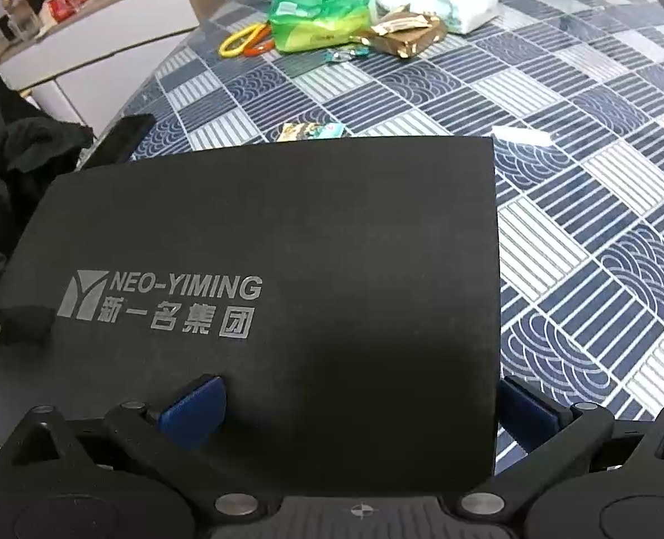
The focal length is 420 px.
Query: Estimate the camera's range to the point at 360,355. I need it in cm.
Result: about 13.7 centimeters
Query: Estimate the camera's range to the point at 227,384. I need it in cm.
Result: about 14.2 centimeters
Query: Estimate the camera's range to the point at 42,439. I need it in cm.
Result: about 7.3 centimeters
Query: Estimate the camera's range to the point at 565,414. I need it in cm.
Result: about 8.7 centimeters
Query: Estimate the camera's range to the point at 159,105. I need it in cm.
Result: about 52.6 centimeters
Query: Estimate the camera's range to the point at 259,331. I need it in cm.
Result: about 14.9 centimeters
